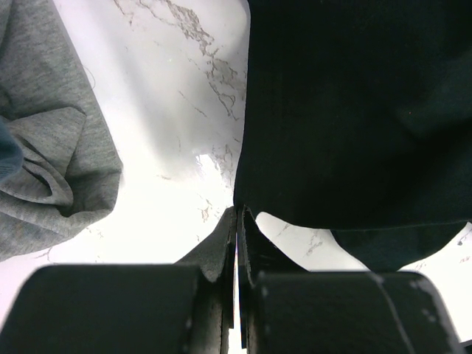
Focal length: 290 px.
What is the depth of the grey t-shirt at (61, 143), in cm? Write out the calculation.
True size ≈ 11.5 cm
Edge pixels: (61, 20), (61, 242)
Apparent size = 242 - 20 = 222 px
Depth = focal length * true size / apparent size = 290 * 11.5 / 222 = 15.0 cm
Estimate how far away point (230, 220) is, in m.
0.121
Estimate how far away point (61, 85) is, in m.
0.152
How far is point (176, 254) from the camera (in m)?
0.220
